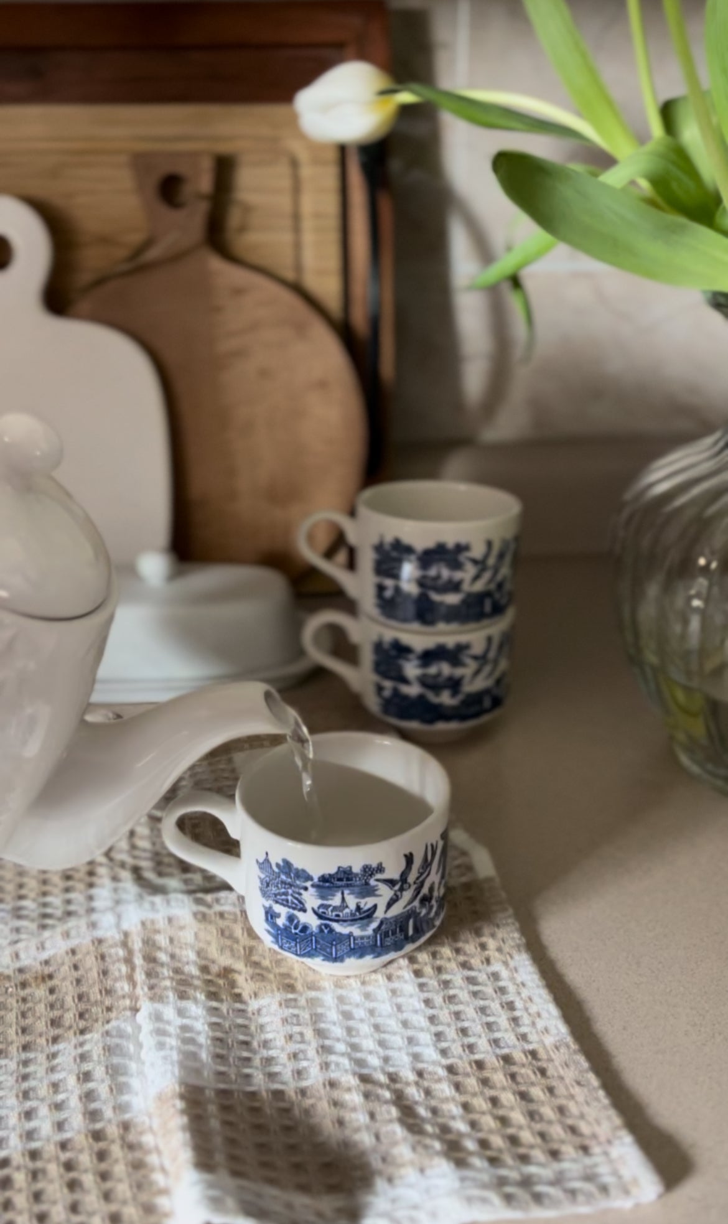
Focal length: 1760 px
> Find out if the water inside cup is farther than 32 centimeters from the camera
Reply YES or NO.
YES
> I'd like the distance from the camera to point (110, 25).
92.3 centimeters
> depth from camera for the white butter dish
89.6 centimeters
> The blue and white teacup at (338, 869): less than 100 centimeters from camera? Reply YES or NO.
YES
